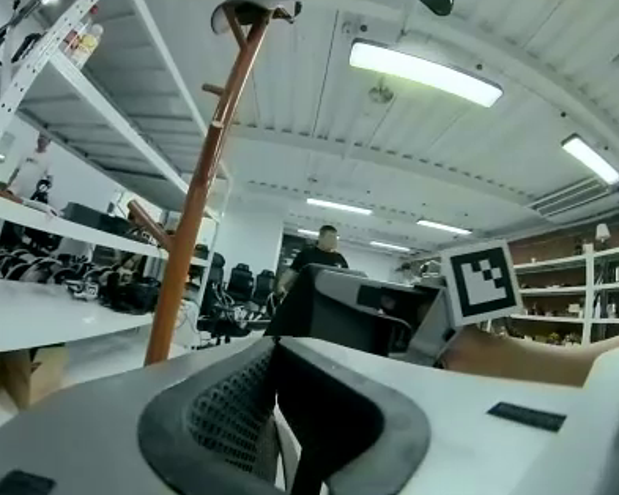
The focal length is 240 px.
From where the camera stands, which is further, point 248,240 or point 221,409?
point 248,240

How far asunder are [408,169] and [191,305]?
3.11 m

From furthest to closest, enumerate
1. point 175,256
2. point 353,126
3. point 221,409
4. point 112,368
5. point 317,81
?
point 353,126
point 317,81
point 112,368
point 175,256
point 221,409

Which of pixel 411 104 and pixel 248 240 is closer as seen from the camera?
pixel 411 104

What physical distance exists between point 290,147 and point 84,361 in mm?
3154

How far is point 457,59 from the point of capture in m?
1.46

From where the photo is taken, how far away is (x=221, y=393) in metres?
0.07

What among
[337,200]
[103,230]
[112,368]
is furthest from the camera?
[337,200]

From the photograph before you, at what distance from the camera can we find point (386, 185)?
152.38 inches

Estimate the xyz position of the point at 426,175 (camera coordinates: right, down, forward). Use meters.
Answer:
(1.648, -0.968, 3.130)

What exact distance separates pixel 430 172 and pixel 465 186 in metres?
0.62

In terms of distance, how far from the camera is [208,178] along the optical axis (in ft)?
0.99

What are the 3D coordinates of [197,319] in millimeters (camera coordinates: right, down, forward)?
(-1073, 724, 2132)

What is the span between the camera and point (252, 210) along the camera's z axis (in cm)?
522.8

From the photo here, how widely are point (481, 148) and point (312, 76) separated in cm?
221.9

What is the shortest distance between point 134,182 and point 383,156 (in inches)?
114.75

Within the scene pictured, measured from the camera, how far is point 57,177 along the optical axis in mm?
2031

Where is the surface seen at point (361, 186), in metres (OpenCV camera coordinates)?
(0.924, -1.049, 4.079)

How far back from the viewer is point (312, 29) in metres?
1.42

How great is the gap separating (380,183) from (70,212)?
155.25 inches

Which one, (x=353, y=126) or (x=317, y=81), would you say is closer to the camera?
(x=317, y=81)

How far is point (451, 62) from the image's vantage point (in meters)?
1.51

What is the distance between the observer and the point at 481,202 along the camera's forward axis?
377.2cm
